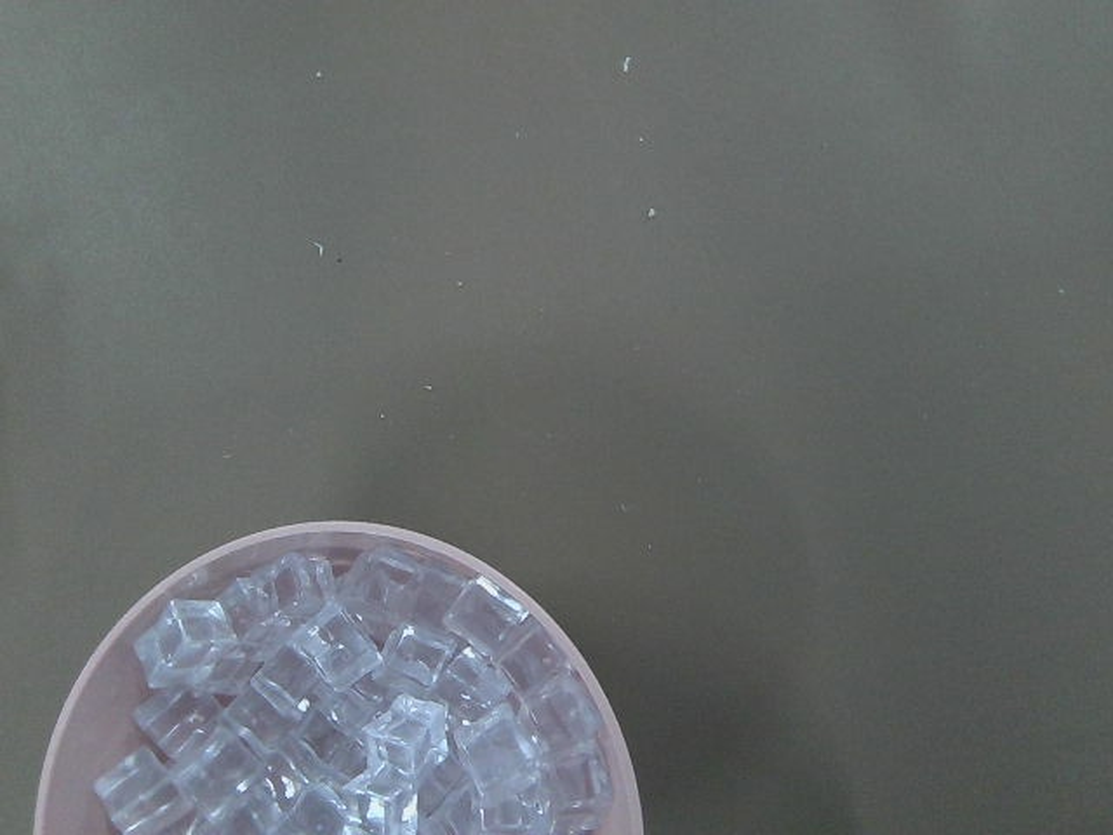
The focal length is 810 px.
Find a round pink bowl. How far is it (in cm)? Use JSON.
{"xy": [94, 731], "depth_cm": 27.7}
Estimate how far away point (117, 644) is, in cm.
27.0
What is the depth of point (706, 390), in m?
0.35
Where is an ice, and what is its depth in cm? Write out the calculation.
Position in the image: (179, 651)
Endpoints: (148, 681), (218, 605)
Apparent span = √((218 − 148)² + (681 − 605)²) = 103 px
Actual span ≈ 3.4 cm
Distance = focal length × actual span ÷ apparent span = 810 × 3.4 ÷ 103 = 26.7 cm
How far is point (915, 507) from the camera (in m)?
0.34
